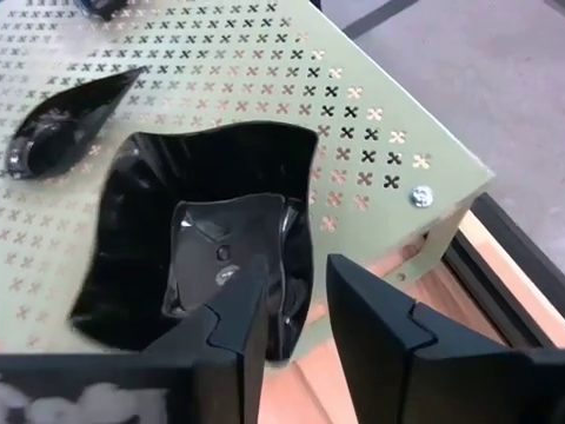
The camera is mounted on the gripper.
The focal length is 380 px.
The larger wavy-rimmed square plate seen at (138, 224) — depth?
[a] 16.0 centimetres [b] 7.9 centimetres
a
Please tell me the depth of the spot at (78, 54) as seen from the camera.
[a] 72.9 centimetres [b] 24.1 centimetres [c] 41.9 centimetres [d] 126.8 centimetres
b
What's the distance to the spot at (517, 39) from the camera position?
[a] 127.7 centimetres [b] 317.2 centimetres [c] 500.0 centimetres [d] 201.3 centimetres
a
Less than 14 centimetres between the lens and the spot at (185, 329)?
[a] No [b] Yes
b
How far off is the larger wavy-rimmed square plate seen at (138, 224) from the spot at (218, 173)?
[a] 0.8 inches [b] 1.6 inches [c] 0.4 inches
b
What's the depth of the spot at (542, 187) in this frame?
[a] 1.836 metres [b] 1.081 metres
b
